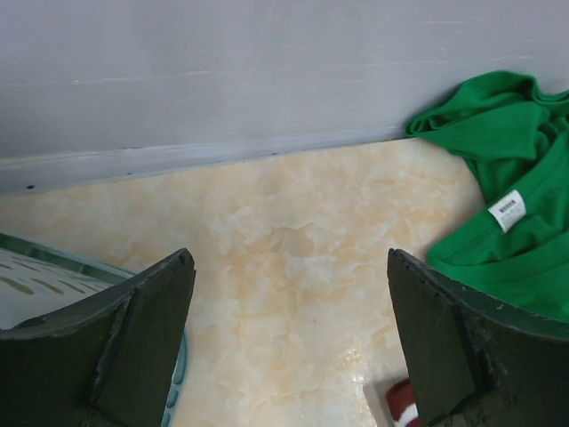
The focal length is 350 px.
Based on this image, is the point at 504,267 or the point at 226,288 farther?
the point at 504,267

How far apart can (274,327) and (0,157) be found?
240mm

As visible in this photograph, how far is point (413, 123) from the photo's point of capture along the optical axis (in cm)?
33.3

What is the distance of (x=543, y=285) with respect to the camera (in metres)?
0.272

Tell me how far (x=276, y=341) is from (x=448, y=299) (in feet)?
0.652

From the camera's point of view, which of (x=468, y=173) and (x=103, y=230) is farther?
(x=468, y=173)

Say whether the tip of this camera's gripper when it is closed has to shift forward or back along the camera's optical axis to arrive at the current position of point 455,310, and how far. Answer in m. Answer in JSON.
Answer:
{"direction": "back", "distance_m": 0.063}

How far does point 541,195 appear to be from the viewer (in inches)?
12.30

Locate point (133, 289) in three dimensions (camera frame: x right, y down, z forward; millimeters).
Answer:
(-45, 22, 99)

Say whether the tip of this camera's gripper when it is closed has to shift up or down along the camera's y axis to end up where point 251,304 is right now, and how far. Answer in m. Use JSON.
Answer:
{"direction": "down", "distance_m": 0.052}

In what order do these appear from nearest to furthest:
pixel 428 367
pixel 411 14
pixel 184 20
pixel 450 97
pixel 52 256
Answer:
pixel 428 367 < pixel 184 20 < pixel 411 14 < pixel 52 256 < pixel 450 97

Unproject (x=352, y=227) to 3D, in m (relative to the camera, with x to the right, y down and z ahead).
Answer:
(0.056, 0.012, 0.309)

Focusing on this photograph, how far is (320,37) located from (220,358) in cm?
22.9

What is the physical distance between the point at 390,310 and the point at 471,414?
22.1 cm

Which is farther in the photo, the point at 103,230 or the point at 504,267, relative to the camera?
the point at 504,267

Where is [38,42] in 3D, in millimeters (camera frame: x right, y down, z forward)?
(-122, -84, 167)

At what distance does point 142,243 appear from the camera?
10.51 inches

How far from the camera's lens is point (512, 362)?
0.064 meters

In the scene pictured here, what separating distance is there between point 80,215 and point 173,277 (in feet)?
0.603

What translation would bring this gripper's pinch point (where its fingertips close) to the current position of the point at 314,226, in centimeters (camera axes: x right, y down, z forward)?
(2.1, -0.9, 15.2)

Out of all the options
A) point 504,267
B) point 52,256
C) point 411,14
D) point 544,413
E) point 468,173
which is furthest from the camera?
point 468,173

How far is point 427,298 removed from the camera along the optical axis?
10.5cm

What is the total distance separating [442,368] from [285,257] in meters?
0.199

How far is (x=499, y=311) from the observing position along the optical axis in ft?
0.268

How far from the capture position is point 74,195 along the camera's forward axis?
26.7cm

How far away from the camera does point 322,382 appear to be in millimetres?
266

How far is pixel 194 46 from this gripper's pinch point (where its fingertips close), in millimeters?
133
